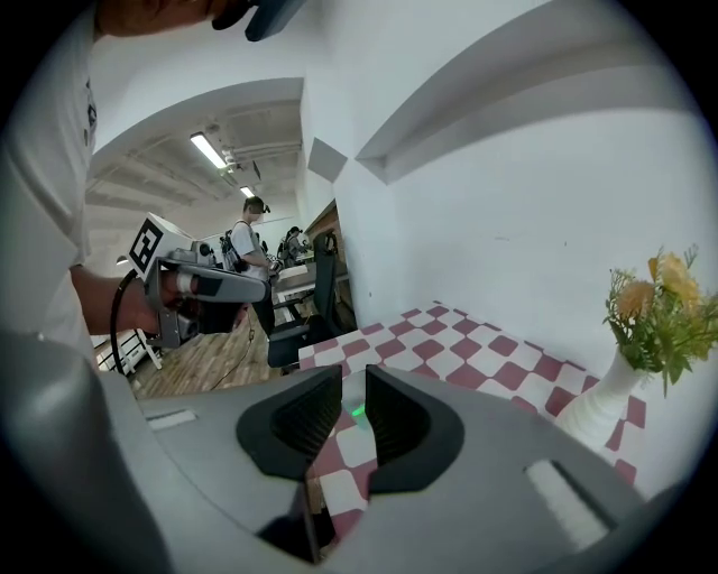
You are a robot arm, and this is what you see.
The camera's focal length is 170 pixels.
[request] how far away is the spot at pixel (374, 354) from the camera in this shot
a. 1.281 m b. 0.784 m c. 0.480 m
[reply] c.
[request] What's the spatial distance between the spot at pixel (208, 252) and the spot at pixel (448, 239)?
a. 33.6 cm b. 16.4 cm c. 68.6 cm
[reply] c.
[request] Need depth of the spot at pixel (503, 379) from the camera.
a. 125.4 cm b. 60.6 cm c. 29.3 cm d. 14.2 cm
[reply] c.
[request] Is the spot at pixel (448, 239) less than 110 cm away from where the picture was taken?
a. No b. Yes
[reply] b.
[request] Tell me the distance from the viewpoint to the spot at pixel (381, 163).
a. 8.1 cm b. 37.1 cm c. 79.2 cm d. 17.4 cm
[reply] c.
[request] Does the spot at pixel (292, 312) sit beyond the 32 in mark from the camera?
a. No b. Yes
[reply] b.
